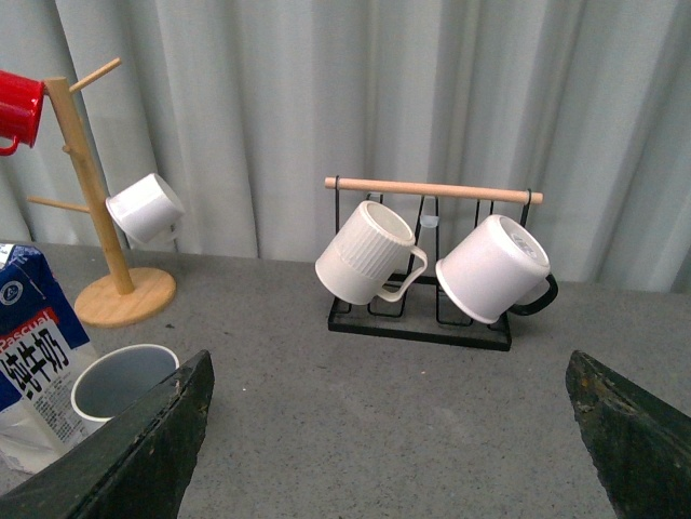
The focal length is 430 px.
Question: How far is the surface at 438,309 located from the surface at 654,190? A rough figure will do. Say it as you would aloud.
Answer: Thirty-five centimetres.

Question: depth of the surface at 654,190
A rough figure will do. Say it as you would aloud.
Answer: Sixty centimetres.

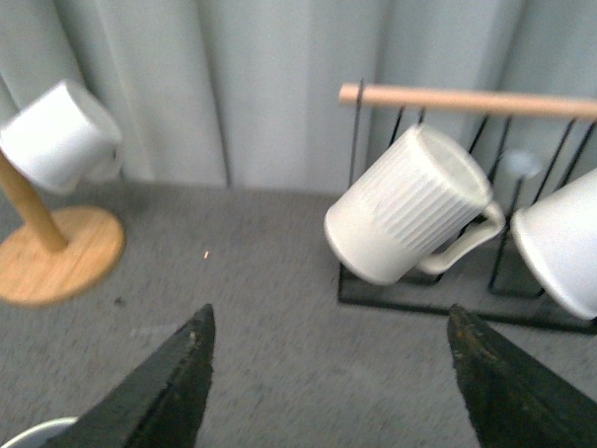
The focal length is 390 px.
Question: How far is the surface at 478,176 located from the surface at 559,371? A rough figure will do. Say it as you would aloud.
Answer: Seventeen centimetres.

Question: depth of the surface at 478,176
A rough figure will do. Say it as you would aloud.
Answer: Twenty-seven centimetres.

